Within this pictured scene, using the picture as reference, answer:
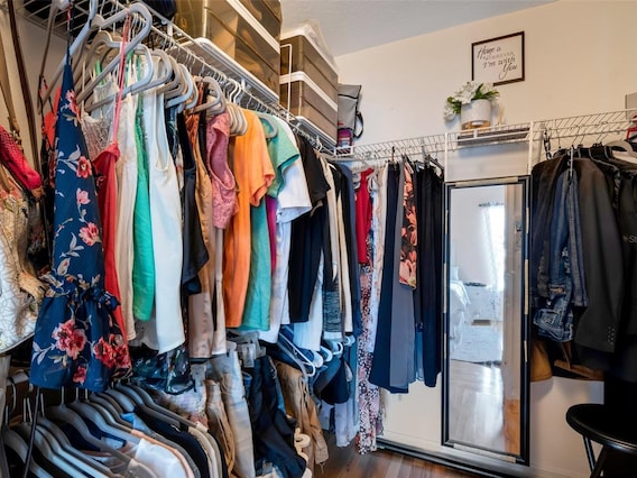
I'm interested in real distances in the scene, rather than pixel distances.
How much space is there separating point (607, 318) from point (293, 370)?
126 cm

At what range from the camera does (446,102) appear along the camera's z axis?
1.91m

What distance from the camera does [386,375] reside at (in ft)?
4.89

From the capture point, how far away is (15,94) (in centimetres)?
88

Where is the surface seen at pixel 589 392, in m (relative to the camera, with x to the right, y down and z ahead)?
(1.35, 0.76, 1.69)

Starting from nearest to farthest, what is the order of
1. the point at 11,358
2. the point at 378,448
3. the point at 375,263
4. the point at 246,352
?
1. the point at 11,358
2. the point at 246,352
3. the point at 375,263
4. the point at 378,448

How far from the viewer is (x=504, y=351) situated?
67.8 inches

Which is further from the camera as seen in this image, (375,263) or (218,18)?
(375,263)

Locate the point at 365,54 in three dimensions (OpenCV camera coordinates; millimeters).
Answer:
(305, -1216, 2188)

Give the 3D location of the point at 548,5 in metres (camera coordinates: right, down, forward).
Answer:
(1.22, -1.24, 1.79)

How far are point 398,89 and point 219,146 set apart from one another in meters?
1.58

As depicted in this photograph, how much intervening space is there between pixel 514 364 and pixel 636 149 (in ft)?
3.67

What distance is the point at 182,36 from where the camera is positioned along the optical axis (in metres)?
1.00

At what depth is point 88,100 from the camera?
0.85 m

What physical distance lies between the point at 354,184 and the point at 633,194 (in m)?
1.17

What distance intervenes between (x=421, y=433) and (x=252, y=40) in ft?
7.38

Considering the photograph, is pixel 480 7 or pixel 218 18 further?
pixel 480 7

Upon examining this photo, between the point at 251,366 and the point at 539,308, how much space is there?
4.32ft

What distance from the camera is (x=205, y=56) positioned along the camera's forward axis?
1.09m

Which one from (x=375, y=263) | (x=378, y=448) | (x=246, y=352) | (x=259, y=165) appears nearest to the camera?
(x=259, y=165)

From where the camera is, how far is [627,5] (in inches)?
64.7

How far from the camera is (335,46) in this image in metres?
2.16
